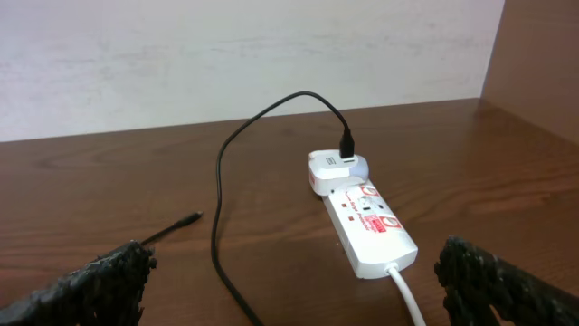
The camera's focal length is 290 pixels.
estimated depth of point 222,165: 466 mm.
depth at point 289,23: 535 mm.
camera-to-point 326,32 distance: 554 mm.
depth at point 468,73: 648 mm.
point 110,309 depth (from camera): 77 mm.
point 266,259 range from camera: 302 mm.
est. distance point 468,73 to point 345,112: 294 mm.
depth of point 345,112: 630 mm.
